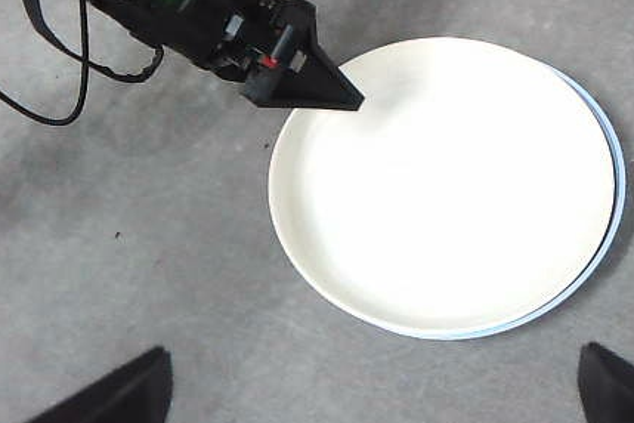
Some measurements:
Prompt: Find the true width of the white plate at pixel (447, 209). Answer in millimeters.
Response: Something like 224 millimeters.

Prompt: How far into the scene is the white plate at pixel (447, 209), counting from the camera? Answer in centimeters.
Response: I'd say 41.6 centimeters.

